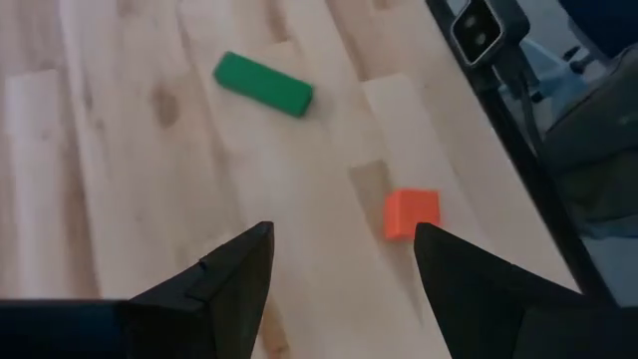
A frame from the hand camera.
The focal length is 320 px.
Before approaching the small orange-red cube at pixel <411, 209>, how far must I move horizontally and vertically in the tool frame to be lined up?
Right: 5 cm, down: 3 cm.
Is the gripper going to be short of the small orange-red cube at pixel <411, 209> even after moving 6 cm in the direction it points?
Yes.
